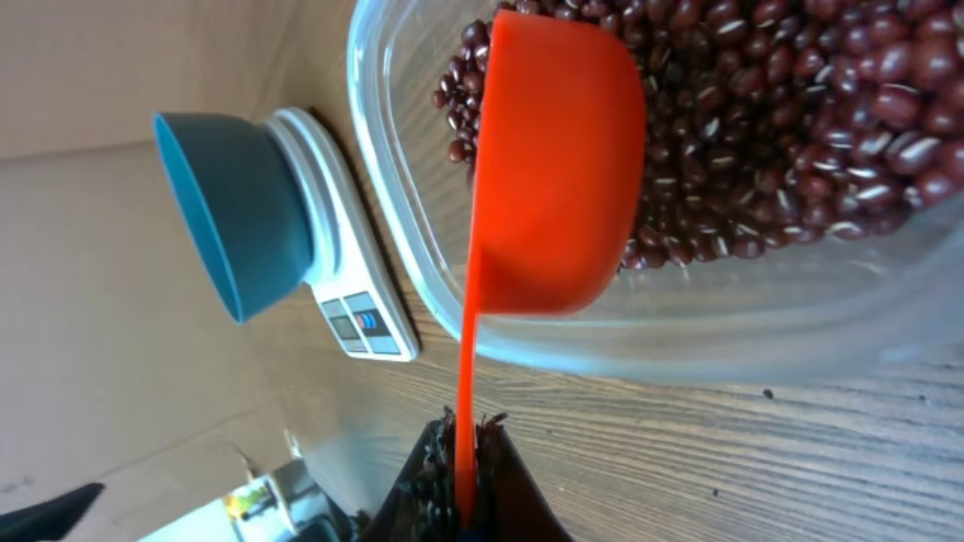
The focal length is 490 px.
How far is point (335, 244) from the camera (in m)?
0.37
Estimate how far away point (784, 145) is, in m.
0.11
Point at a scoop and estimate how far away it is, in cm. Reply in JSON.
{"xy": [564, 112], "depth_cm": 9.3}
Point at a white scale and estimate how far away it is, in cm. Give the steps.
Position in the image: (347, 277)
Edge pixels: (281, 110), (379, 358)
Size in pixels = sqrt((379 - 281)^2 + (358 - 110)^2) = 267 px
True size ≈ 21.3 cm
Depth = focal length * true size / size in pixels = 490 * 21.3 / 267 = 39.1 cm
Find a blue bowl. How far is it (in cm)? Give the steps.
Position in the image: (229, 172)
Edge pixels: (203, 113), (282, 297)
Size in pixels = sqrt((282 - 203)^2 + (297 - 113)^2) = 200 px
True size ≈ 14.0 cm
Depth = focal length * true size / size in pixels = 490 * 14.0 / 200 = 34.3 cm
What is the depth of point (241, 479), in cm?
107.9
